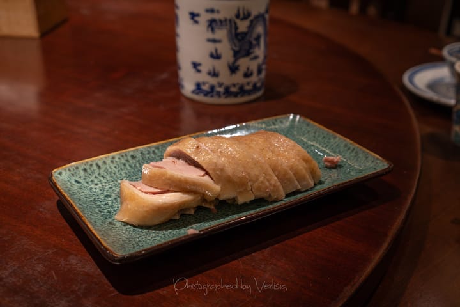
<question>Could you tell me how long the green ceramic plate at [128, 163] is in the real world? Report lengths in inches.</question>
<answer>9.0</answer>
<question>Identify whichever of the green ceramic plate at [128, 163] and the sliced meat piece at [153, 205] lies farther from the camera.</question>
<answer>green ceramic plate</answer>
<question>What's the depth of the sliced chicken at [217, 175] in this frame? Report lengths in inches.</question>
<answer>19.8</answer>
